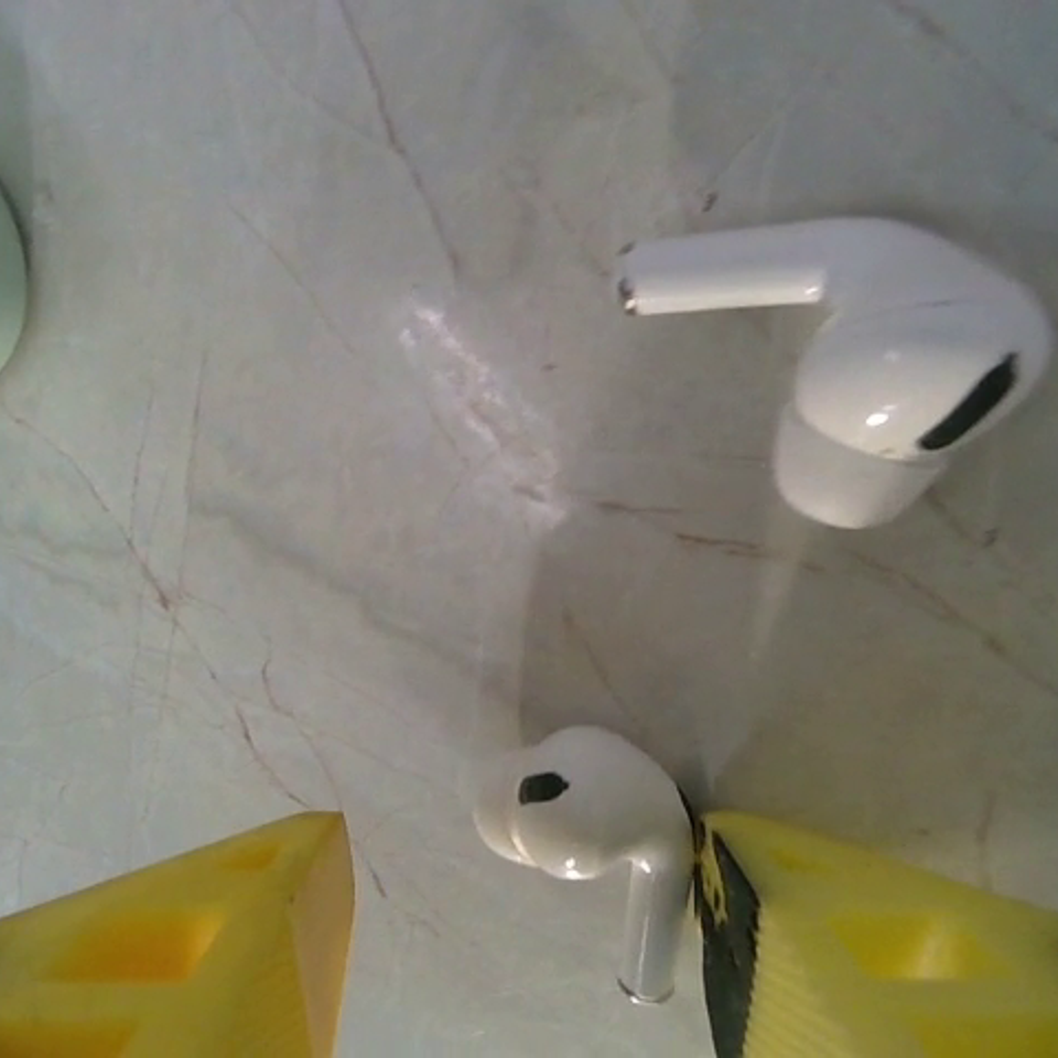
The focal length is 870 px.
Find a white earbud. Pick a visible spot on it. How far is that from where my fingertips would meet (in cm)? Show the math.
Where the fingertips would meet: at (521, 858), depth ≈ 9.3 cm
White earbud: at (585, 821), depth ≈ 8.5 cm
Ahead = object depth − fingertip depth = 8.5 − 9.3 = -0.8 cm
Right of the fingertips ≈ 0.6 cm
Down from the fingertips ≈ -0.7 cm
Straight-line distance = √(ahead² + right² + down²) = √((-0.8)² + 0.6² + (-0.7)²) = 1.2 cm
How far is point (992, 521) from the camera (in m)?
0.07
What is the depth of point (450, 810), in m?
0.11
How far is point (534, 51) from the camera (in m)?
0.08
